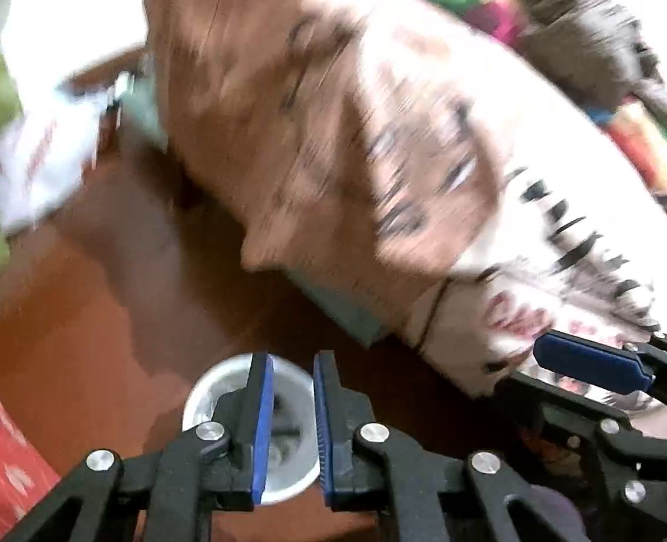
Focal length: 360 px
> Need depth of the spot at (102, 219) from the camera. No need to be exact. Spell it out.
Sixty-four centimetres
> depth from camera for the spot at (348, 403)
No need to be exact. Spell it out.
Nine centimetres
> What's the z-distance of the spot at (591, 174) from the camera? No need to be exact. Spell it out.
Thirty-seven centimetres
